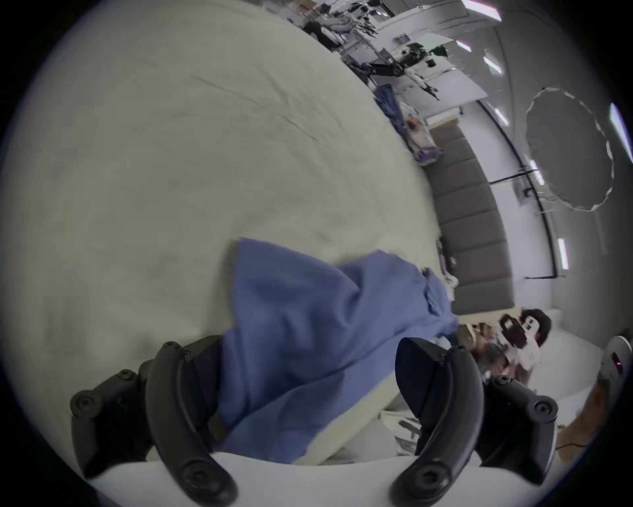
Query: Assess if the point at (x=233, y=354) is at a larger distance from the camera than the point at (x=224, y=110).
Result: No.
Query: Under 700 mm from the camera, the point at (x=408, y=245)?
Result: Yes.
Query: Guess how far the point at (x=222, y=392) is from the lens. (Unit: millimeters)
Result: Approximately 76 mm.
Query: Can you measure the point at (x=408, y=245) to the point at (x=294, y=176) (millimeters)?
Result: Approximately 306 mm.
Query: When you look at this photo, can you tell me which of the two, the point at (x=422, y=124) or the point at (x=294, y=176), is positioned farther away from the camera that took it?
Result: The point at (x=422, y=124).
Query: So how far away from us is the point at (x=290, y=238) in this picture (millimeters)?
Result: Approximately 147 mm.
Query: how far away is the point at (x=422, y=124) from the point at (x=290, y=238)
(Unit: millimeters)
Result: Approximately 1123 mm.
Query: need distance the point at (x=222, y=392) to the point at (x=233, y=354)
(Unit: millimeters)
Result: Approximately 24 mm.
